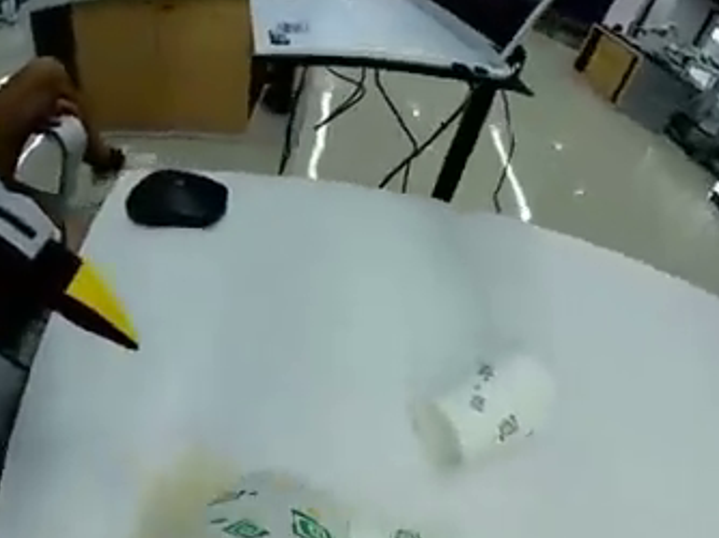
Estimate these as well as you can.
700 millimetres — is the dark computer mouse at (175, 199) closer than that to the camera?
Yes

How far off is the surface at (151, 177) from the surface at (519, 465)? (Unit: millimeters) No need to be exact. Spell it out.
Four hundred seventeen millimetres

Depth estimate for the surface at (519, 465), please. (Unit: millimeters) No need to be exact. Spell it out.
Three hundred seven millimetres

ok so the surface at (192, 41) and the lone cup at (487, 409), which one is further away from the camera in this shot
The surface at (192, 41)

